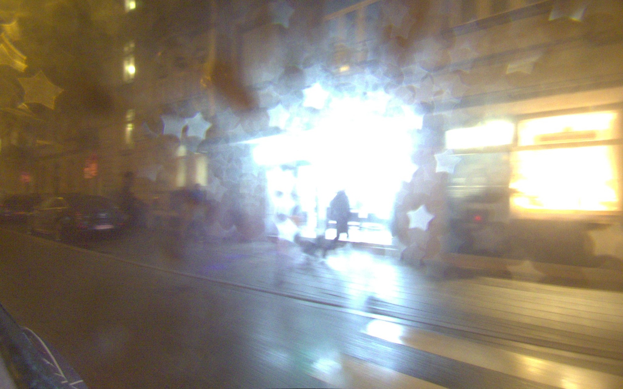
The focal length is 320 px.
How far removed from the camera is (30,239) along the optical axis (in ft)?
37.5

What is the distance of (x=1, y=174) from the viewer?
105 feet

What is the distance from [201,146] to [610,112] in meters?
10.0

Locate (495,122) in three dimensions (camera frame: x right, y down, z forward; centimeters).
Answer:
(376, -138, 645)

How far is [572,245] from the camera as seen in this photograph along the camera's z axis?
5742mm

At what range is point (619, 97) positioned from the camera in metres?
5.24

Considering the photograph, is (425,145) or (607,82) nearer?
(607,82)

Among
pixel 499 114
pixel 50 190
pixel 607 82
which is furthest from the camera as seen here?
pixel 50 190

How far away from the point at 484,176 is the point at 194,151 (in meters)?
8.88

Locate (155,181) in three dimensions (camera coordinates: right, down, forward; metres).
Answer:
(-6.98, -0.53, 14.90)

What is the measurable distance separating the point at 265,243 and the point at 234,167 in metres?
2.97

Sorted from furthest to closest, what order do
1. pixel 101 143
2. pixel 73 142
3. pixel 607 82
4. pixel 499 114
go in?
pixel 73 142, pixel 101 143, pixel 499 114, pixel 607 82

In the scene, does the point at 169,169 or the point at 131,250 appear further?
the point at 169,169

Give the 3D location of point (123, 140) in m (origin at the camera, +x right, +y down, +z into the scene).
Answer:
(-9.72, -2.74, 17.15)

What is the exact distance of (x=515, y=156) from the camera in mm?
6292

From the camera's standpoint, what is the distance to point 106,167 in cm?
1762

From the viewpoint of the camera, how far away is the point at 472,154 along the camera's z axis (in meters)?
6.76

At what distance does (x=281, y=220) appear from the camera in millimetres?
10784

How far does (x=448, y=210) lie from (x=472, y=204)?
479 mm

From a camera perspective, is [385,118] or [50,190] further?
[50,190]

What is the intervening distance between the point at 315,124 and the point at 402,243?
3384mm

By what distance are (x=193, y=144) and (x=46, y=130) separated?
20.7 m

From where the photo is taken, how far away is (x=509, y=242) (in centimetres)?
633
